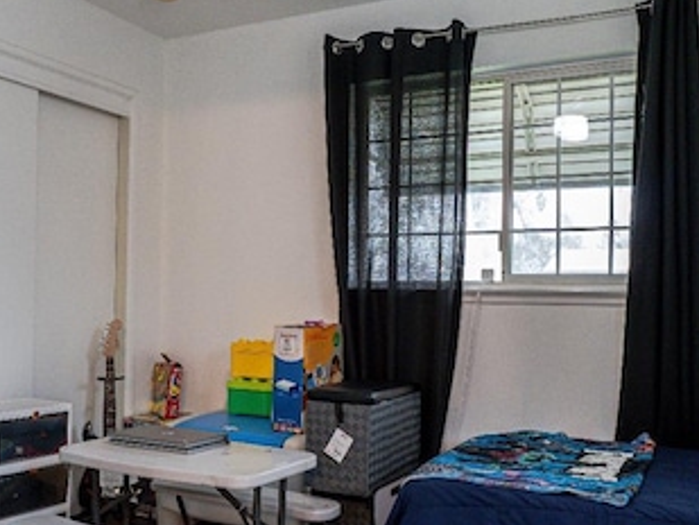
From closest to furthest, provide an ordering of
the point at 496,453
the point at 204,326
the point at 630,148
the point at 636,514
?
the point at 636,514, the point at 496,453, the point at 630,148, the point at 204,326

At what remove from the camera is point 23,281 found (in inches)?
132

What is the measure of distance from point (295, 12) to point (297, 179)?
2.78 feet

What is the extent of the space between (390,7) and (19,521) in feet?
9.09

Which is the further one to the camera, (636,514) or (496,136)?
(496,136)

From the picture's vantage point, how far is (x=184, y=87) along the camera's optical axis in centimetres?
417

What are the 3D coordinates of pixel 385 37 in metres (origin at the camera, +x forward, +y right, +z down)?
(3.54, 0.17, -1.06)

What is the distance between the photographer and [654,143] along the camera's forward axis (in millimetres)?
2996

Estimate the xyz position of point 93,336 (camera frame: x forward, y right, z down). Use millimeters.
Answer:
(3807, -1332, 384)

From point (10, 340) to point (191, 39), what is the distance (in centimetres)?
193

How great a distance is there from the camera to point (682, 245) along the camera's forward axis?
2.93 m

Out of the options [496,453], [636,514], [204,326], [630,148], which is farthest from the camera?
[204,326]

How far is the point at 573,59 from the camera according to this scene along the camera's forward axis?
3.30 m

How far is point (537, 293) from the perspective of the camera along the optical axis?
3253 millimetres

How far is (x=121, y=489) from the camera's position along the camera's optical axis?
3320 millimetres

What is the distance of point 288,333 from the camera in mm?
3296

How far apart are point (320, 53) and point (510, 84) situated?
988 mm

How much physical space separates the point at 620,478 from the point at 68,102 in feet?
9.91

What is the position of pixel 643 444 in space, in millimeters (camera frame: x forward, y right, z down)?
(2794, 1096, 683)

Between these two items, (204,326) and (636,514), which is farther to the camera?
(204,326)

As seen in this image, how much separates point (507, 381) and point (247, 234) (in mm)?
1557

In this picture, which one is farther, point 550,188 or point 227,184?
point 227,184

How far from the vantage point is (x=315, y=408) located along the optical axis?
9.75ft
